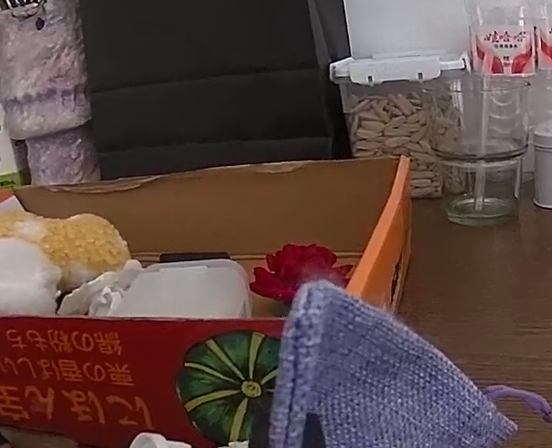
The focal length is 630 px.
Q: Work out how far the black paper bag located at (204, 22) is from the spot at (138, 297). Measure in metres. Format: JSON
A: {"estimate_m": 0.333}
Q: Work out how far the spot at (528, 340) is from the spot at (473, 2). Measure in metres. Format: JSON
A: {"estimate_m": 0.367}
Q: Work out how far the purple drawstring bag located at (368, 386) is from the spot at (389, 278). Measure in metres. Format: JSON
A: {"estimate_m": 0.170}
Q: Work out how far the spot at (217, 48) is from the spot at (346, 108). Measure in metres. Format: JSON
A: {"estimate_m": 0.133}
